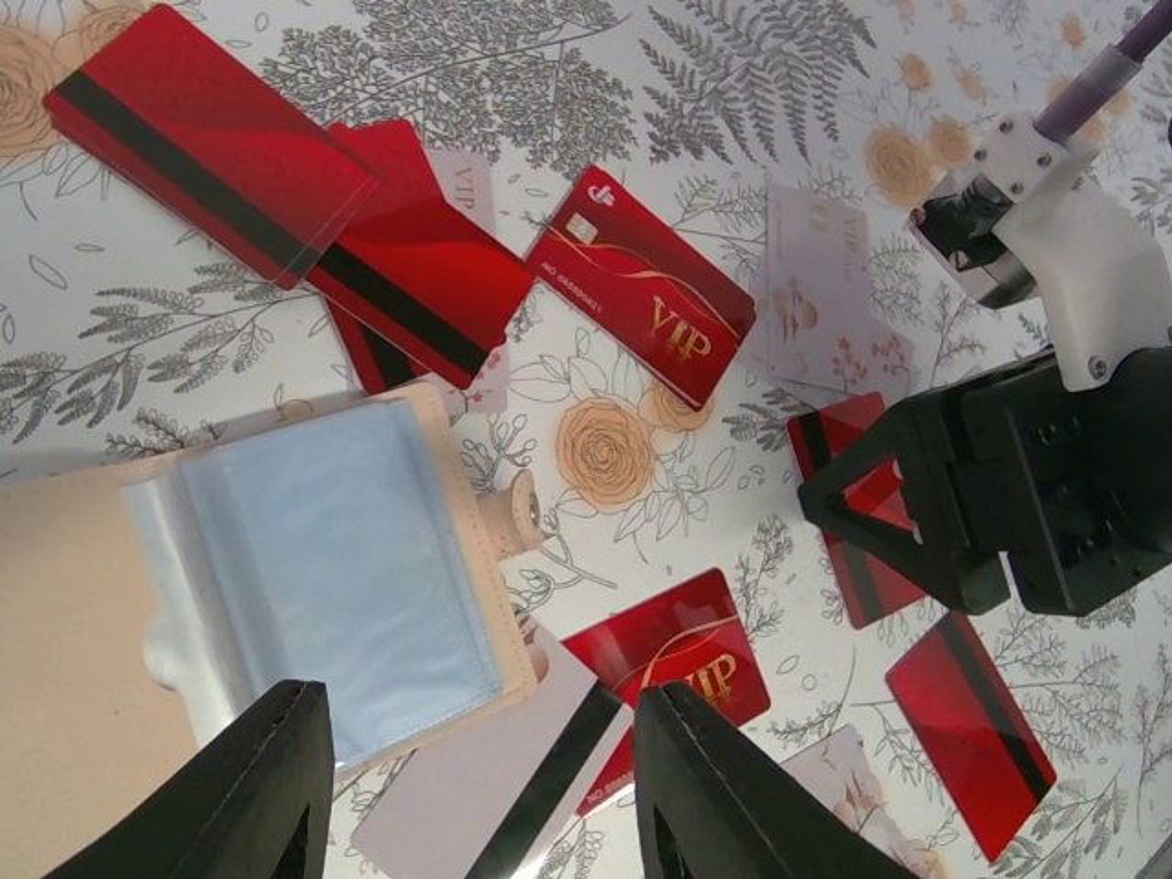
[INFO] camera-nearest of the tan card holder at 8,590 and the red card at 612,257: The tan card holder.
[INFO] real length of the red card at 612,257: 3.4 in.
